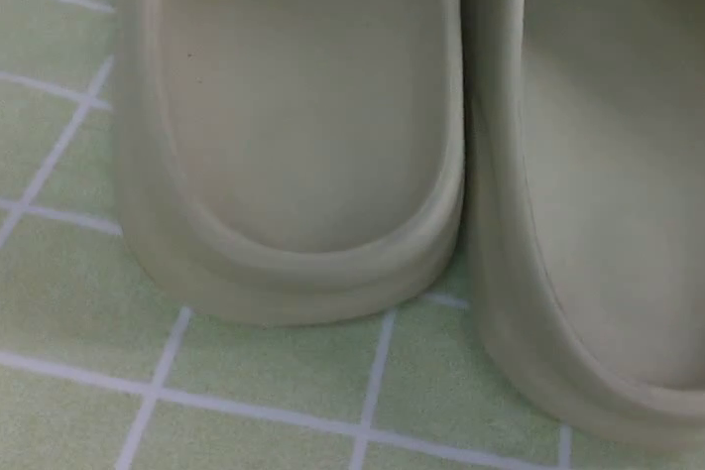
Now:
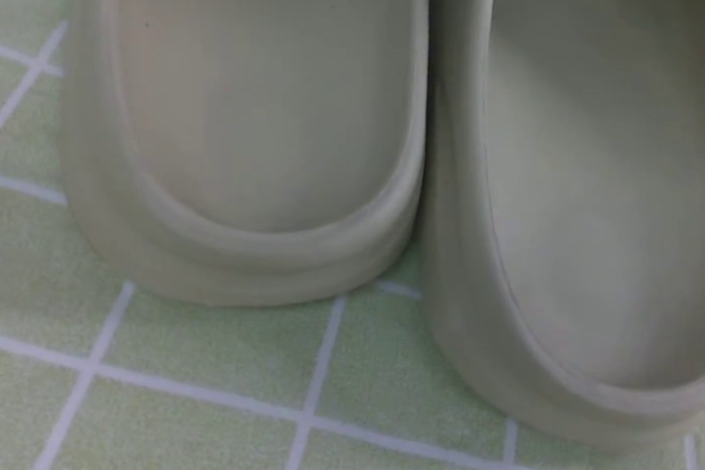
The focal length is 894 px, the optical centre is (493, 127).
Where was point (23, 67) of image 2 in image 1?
[73, 104]
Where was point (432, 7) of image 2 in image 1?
[464, 20]
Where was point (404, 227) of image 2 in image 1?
[448, 240]
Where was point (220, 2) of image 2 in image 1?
[258, 28]
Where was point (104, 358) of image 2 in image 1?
[166, 383]
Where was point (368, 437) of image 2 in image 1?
[424, 449]
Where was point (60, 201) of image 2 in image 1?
[116, 232]
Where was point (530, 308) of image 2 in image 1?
[577, 314]
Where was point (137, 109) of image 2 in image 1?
[184, 139]
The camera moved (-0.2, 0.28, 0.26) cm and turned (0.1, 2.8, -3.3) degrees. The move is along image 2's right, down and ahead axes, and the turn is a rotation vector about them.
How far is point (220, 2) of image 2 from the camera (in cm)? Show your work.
Same point in image 1: (258, 28)
Lens distortion: small
Corrected for the turn = (258, 28) rotated by (-0.1, -2.8, 3.3) degrees = (217, 13)
Shift in y = 13 − 2 = 11 px
Pixels from centre = 13 − 127 = -114 px
Depth = (focal length × move down − pixels from centre × move ahead) ÷ shift = (894 × 0.28 − (-114) × 0.26) ÷ 11 = (250.32 − (-29.64)) ÷ 11 = 279.96 ÷ 11 = 25.5 cm
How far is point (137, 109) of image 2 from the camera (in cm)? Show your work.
Same point in image 1: (184, 139)
Lens distortion: small
Corrected for the turn = (184, 139) rotated by (-0.1, -2.8, 3.3) degrees = (134, 121)
Shift in y = 121 − 109 = 12 px
Pixels from centre = 121 − 127 = -6 px
Depth = (focal length × move down − pixels from centre × move ahead) ÷ shift = (894 × 0.28 − (-6) × 0.26) ÷ 12 = (250.32 − (-1.56)) ÷ 12 = 251.88 ÷ 12 = 21.0 cm
